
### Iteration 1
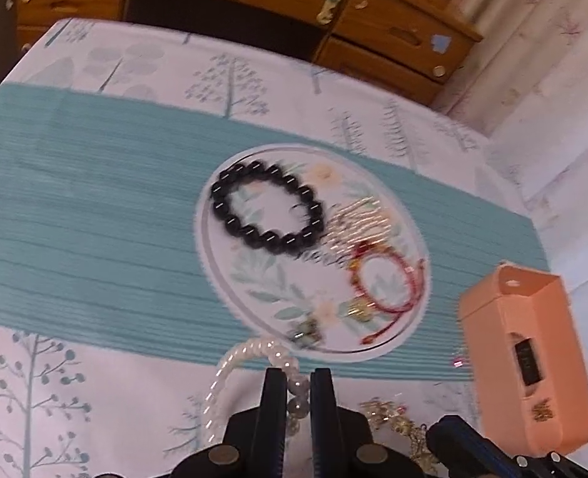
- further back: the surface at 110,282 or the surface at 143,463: surface at 110,282
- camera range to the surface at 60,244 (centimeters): 22.3
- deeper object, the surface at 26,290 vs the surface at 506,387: surface at 506,387

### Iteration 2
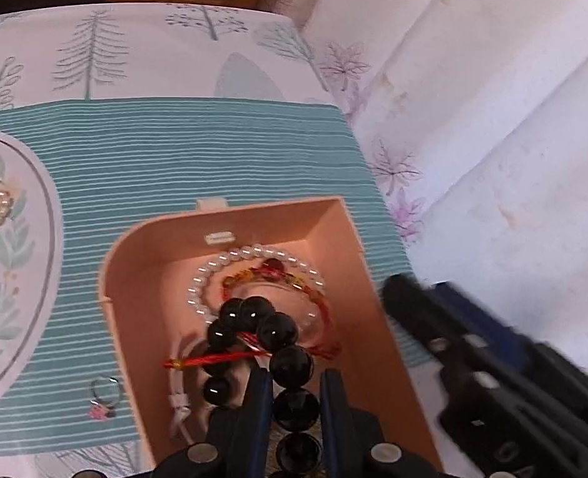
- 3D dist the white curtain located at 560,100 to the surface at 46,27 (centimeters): 45.2
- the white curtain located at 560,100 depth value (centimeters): 24.3
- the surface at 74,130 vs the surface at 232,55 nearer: surface at 74,130

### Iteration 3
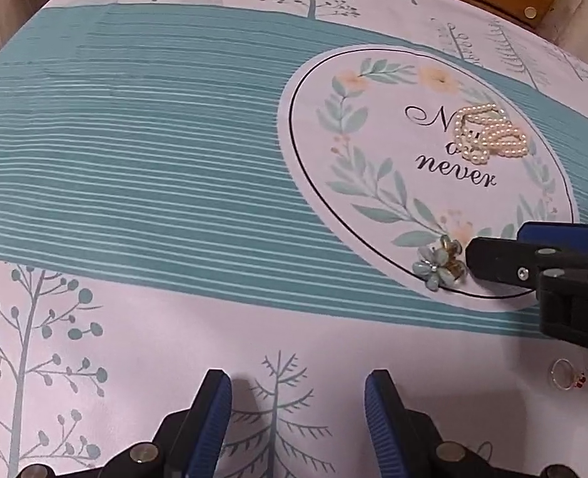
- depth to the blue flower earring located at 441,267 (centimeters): 16.5
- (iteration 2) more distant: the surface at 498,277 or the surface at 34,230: surface at 498,277
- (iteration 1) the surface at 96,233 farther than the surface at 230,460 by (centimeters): 16.5
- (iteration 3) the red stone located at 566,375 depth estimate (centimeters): 14.8
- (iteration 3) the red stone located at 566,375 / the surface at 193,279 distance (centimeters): 18.4
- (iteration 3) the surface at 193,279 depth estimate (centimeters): 14.6
